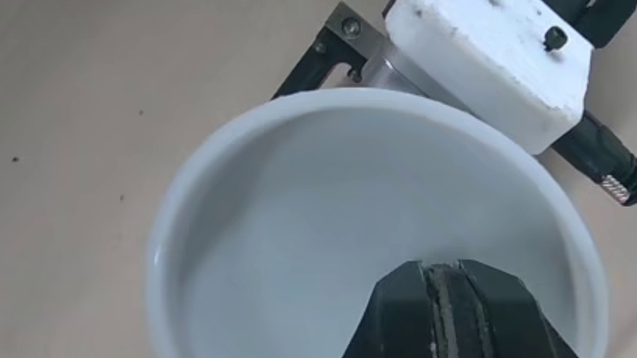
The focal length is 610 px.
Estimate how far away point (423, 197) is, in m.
0.098
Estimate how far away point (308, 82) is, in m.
0.196
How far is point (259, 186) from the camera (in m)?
0.094
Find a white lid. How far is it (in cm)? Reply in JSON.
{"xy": [297, 268], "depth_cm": 10.1}
